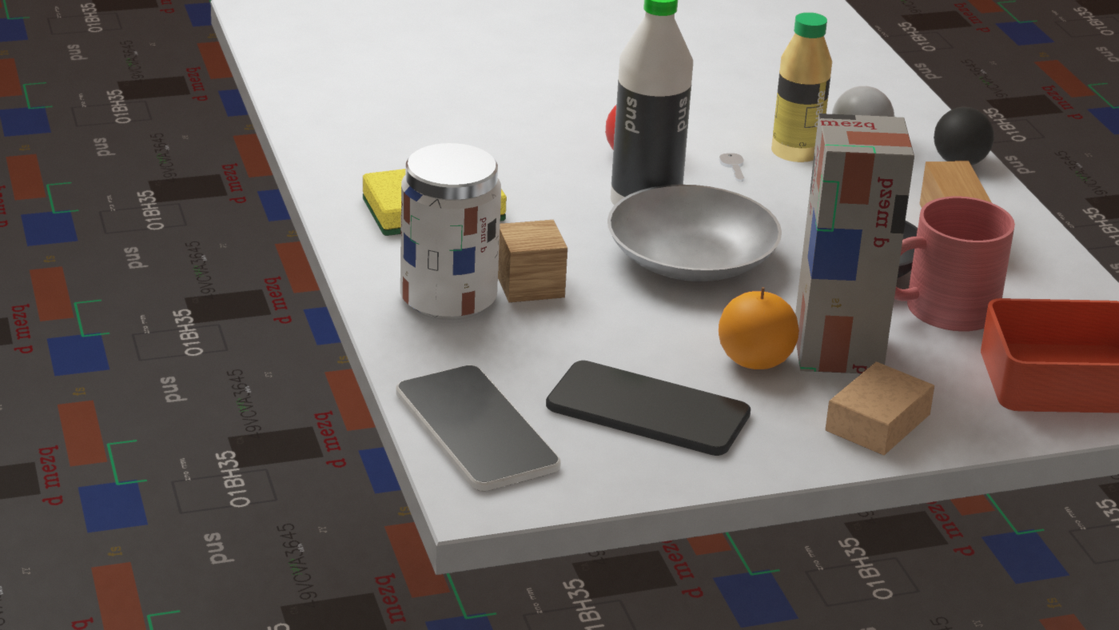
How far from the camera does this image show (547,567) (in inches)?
116.22

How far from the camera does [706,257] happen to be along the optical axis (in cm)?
203.4

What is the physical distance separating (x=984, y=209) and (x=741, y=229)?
0.721ft

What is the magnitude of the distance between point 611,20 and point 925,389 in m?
0.78

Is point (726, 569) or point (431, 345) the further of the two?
point (726, 569)

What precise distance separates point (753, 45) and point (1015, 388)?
694 mm

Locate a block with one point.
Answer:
(532, 261)

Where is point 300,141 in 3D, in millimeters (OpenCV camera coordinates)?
(-246, -164, 2193)

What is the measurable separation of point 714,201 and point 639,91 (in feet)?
0.41

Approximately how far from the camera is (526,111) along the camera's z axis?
227.0 centimetres

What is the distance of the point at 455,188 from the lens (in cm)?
186.6

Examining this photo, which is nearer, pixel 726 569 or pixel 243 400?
pixel 726 569

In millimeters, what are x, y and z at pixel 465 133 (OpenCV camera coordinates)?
(-90, -175, 2225)

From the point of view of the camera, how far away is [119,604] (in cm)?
284.9

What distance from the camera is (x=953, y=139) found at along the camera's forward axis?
7.153ft

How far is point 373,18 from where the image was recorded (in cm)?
244.0

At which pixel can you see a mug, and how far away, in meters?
(957, 262), 1.922 meters

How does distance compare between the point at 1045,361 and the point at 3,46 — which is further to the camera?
the point at 3,46

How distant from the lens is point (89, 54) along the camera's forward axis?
13.679ft
